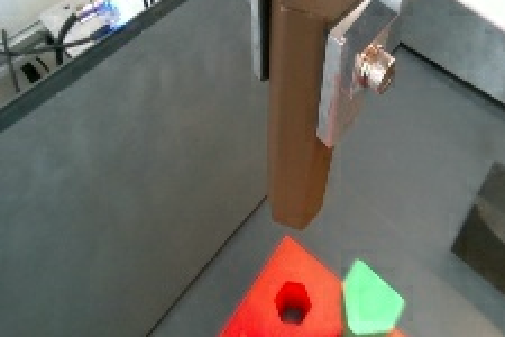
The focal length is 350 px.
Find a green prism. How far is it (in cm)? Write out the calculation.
Pixel: (371, 308)
Endpoints: (345, 320), (394, 325)
Apparent span = sqrt((394 - 345)^2 + (325 - 320)^2) = 49 px
Actual span ≈ 3.3 cm
Depth = focal length * actual span / apparent span = 350 * 3.3 / 49 = 23.6 cm
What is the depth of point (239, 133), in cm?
44.6
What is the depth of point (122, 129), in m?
0.37
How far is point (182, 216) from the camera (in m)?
0.41
